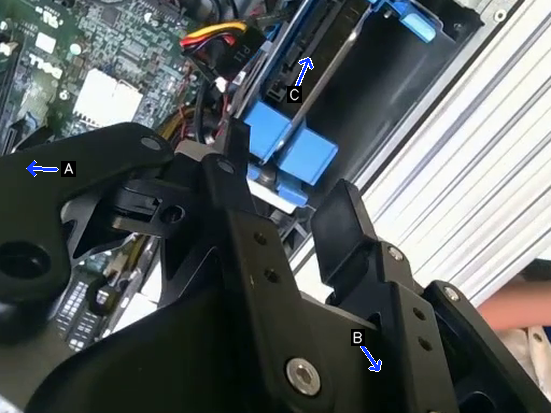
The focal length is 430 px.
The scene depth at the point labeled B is 8.4 cm.
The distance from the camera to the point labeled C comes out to 20.0 cm.
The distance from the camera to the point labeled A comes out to 7.9 cm.
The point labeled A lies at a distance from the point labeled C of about 15.0 cm.
